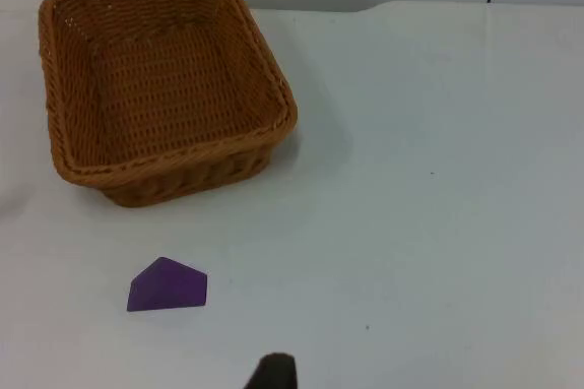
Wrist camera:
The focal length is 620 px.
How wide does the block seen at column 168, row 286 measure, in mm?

Around 59 mm across.

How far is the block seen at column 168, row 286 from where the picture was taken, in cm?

About 47.5 cm from the camera.

